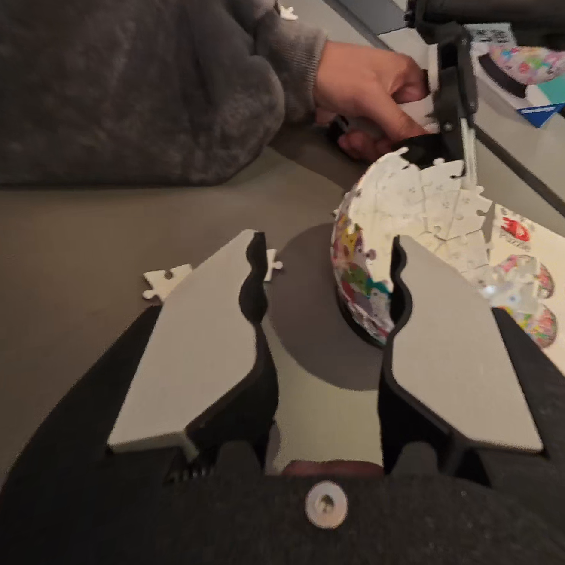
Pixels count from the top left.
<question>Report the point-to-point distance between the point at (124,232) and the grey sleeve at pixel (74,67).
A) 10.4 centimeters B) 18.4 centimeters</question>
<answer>A</answer>
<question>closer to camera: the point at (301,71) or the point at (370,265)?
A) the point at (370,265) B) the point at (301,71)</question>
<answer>A</answer>
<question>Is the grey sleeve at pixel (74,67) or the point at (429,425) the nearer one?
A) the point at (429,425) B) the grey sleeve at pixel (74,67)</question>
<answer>A</answer>
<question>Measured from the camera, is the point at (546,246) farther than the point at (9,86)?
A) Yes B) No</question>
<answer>A</answer>
